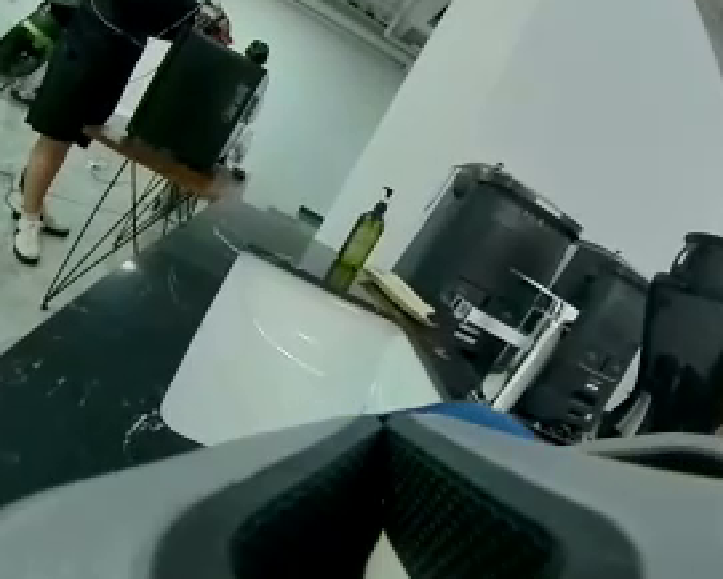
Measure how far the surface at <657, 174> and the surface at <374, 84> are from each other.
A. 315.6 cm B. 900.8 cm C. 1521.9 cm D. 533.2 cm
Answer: A
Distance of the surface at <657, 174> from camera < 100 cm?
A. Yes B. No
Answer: B
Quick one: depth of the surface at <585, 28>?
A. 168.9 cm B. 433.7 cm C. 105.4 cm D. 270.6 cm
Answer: A
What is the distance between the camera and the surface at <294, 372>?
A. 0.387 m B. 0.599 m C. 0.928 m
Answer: A
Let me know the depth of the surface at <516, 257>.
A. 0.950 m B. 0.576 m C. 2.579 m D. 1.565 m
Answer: D
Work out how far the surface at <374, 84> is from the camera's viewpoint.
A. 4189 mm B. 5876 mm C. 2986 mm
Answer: A
